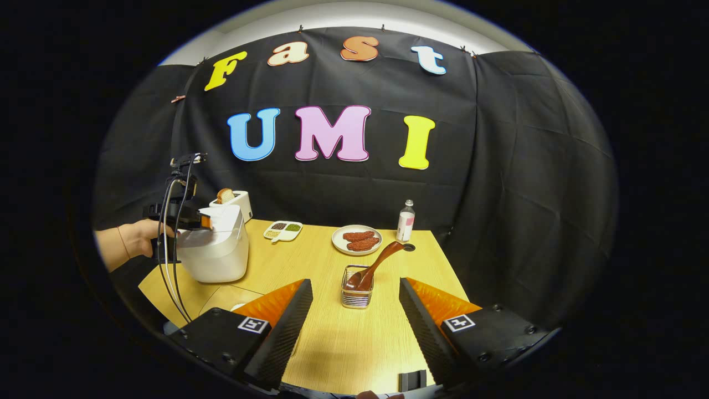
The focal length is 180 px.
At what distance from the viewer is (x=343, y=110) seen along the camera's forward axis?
71.4 centimetres

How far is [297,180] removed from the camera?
2.761ft

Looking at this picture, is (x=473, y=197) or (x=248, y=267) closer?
(x=248, y=267)

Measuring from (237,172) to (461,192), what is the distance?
48.46 inches

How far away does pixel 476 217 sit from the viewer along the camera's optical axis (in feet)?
2.579

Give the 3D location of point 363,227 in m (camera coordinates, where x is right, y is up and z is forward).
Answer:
(0.035, -0.112, 0.735)

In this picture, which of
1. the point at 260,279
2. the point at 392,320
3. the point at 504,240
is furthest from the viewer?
the point at 504,240

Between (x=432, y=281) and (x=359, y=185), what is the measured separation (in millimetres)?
578

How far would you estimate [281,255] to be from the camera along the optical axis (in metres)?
0.571

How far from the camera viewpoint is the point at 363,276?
39.0 centimetres

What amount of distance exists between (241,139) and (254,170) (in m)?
0.210

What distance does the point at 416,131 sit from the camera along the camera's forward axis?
29.48 inches

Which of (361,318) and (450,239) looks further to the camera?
(450,239)

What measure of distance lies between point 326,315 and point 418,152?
0.822 metres

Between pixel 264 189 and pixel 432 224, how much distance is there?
940mm

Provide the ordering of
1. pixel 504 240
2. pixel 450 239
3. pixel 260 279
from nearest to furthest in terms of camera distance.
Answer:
pixel 260 279
pixel 504 240
pixel 450 239

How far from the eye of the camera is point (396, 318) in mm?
330

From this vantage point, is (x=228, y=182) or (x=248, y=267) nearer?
(x=248, y=267)

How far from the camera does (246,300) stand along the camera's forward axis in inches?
13.53

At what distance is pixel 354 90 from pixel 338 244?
78.0 centimetres

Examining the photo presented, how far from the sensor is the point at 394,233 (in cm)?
74.1

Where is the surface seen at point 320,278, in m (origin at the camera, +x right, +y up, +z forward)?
(-0.101, -0.251, 0.477)

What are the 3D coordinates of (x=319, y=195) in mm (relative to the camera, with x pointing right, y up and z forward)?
(-176, 44, 870)
